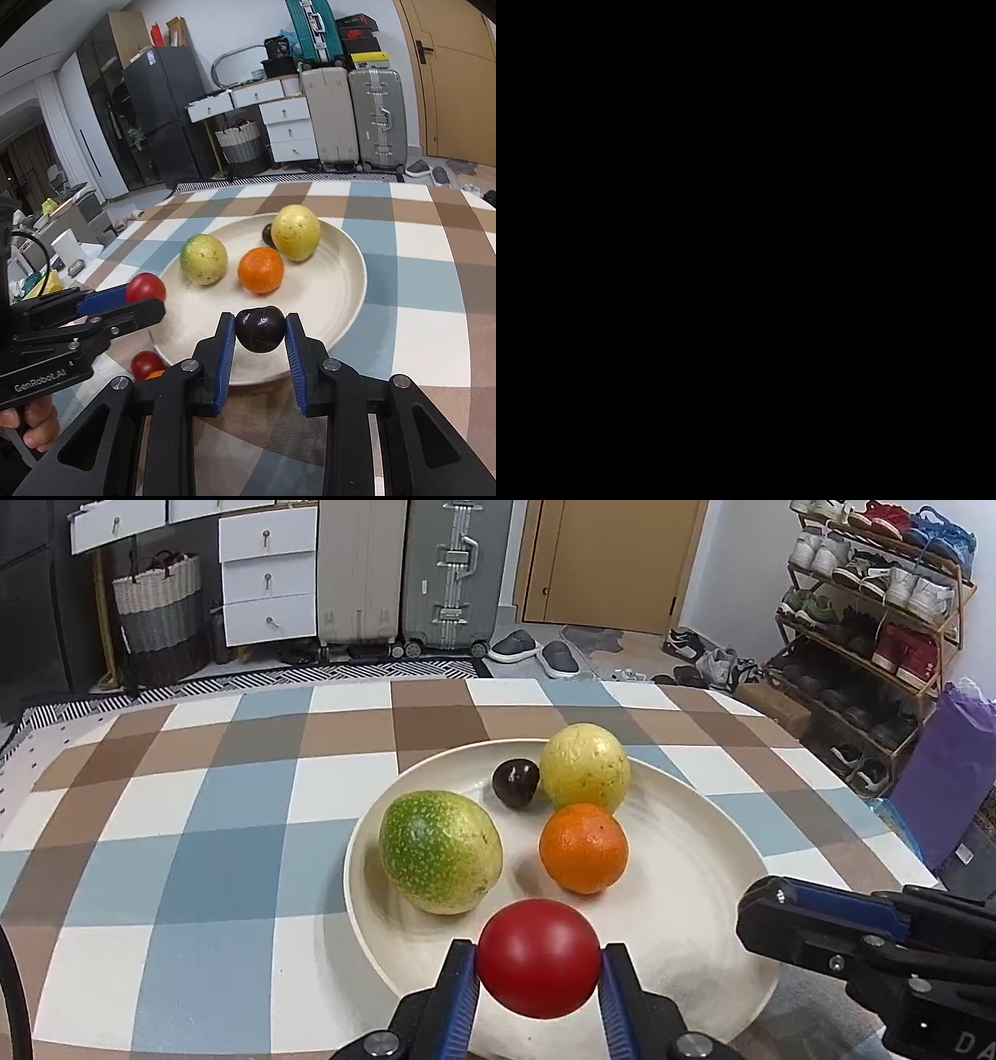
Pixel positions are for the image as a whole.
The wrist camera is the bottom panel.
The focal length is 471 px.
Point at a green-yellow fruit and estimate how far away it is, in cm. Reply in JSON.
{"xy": [440, 850], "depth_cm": 20.0}
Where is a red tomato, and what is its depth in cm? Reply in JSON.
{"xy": [539, 969], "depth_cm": 11.3}
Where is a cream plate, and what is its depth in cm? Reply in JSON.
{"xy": [697, 904], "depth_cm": 25.9}
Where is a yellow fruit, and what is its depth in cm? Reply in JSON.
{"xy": [585, 766], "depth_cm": 26.8}
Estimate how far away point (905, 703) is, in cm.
138.1
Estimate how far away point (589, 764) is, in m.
0.268
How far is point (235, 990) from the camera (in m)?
0.175
